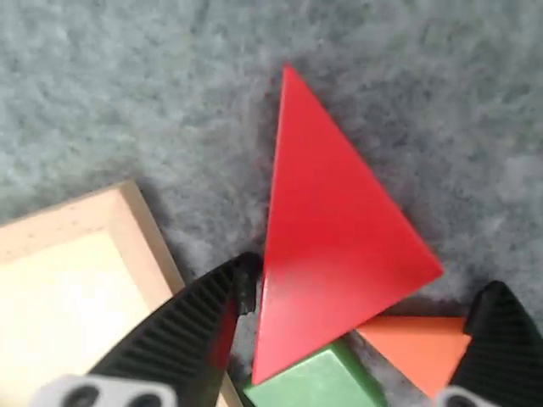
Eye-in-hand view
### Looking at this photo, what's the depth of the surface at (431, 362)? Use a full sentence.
The surface at (431, 362) has a depth from the camera of 11.1 cm.

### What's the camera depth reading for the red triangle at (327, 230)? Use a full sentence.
Looking through the camera, the red triangle at (327, 230) is about 10.0 cm away.

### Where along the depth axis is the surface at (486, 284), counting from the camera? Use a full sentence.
In this image, the depth of the surface at (486, 284) is roughly 10.9 cm.

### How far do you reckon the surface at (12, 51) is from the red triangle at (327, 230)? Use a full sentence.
Between the surface at (12, 51) and the red triangle at (327, 230), the distance is 9.6 cm.

